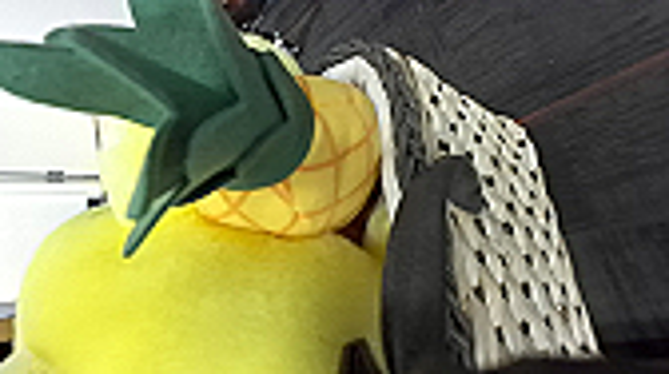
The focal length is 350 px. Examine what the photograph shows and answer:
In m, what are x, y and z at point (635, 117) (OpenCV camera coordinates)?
(0.516, -0.121, 0.573)

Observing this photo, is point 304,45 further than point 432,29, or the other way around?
point 304,45

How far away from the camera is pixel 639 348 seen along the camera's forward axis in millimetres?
577

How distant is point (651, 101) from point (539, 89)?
0.552ft

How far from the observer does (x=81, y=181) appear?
2.887 meters

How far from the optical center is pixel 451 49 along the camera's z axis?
0.800 meters

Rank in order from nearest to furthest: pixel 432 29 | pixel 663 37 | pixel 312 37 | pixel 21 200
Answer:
pixel 663 37 < pixel 432 29 < pixel 312 37 < pixel 21 200

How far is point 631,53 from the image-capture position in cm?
57.5

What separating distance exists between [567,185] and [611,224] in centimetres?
9.5

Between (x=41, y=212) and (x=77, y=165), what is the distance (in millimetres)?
452

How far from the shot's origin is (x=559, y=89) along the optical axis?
0.650m

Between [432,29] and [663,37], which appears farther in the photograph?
[432,29]

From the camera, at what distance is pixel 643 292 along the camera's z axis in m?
0.573

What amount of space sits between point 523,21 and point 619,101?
0.777 ft

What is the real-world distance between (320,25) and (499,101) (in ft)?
2.087

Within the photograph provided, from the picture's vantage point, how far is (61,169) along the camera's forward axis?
9.151ft

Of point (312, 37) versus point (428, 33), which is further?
point (312, 37)

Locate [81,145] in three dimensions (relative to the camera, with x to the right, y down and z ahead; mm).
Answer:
(-2033, -376, 2888)

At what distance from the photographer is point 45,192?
271.8 cm

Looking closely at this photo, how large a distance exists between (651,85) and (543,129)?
6.37 inches

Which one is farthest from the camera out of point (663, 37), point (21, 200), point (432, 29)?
point (21, 200)

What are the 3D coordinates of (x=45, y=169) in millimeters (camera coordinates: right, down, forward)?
(-2196, -166, 2715)

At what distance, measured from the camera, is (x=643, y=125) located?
566 mm
